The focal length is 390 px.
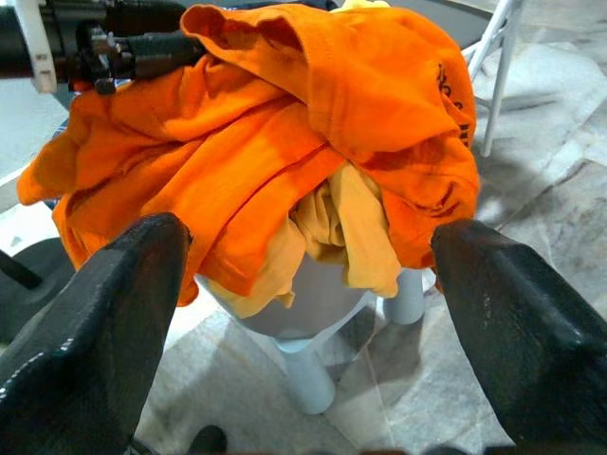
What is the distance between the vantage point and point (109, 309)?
0.062 m

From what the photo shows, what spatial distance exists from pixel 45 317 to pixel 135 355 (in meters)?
0.017

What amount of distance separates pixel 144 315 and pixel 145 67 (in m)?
0.230

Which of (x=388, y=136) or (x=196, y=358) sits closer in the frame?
(x=388, y=136)

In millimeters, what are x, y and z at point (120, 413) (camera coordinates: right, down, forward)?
(-32, 33, 66)

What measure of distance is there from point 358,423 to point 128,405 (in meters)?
0.746

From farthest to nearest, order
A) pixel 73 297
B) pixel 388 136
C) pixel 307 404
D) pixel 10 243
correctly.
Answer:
1. pixel 10 243
2. pixel 307 404
3. pixel 388 136
4. pixel 73 297

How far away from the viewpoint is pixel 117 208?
0.898 feet

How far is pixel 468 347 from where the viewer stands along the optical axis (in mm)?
85

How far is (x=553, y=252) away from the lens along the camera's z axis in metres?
0.875

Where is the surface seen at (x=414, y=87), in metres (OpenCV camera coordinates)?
(0.071, -0.087, 0.245)

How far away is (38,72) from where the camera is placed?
0.221 meters

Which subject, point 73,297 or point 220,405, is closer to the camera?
point 73,297

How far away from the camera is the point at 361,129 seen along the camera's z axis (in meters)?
0.233

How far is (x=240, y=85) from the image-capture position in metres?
0.272

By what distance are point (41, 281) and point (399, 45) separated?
1057mm

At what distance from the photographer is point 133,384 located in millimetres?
70

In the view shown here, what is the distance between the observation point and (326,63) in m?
0.221

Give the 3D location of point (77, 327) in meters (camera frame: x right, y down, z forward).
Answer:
(-0.034, 0.016, 0.058)

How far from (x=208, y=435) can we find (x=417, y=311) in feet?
1.555

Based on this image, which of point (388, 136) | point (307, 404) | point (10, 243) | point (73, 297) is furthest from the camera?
point (10, 243)

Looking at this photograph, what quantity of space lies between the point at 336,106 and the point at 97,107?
0.165 metres

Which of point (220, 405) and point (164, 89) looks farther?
point (220, 405)
